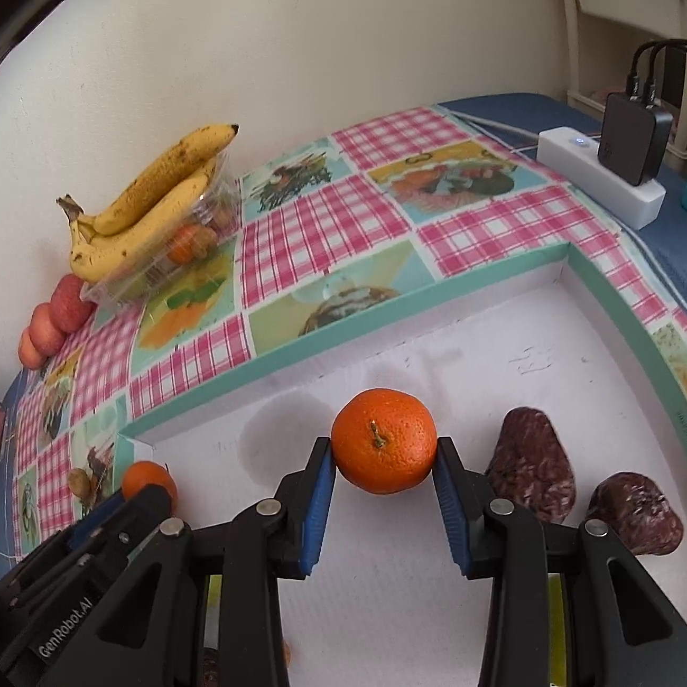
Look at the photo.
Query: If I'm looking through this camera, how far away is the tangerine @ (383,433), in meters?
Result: 0.104 m from the camera.
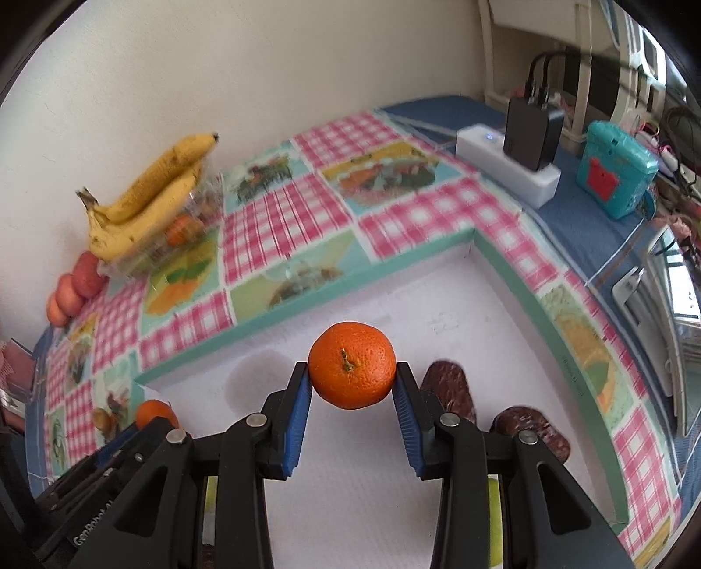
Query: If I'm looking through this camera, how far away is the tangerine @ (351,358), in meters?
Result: 0.104 m from the camera.
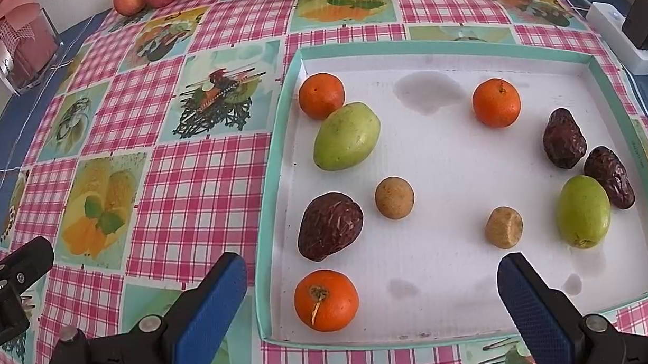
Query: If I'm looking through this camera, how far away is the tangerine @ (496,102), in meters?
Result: 0.225 m from the camera.
